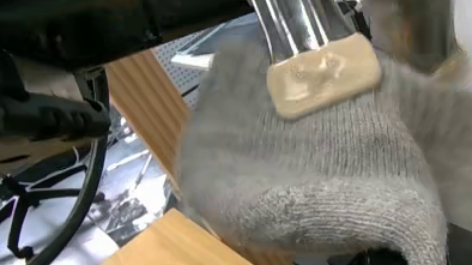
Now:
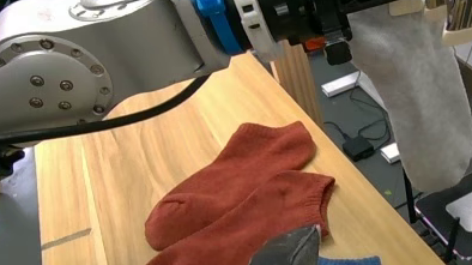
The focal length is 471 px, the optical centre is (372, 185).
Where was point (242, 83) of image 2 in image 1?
[170, 254]
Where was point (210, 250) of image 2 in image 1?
out of view
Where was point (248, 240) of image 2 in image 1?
out of view
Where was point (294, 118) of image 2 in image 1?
out of view
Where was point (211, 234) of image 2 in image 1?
out of view
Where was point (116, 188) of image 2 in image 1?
out of view
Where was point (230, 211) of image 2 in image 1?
out of view
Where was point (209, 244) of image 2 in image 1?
out of view
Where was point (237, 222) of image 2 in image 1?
out of view
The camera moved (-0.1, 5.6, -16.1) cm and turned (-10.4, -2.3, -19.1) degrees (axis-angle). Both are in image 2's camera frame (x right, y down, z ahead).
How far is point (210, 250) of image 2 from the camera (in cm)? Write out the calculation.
Match in image 1: out of view, so can't triangulate
Estimated depth ≈ 39.3 cm
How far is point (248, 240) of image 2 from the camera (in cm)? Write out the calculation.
Match in image 1: out of view, so can't triangulate
Estimated depth ≈ 39.9 cm
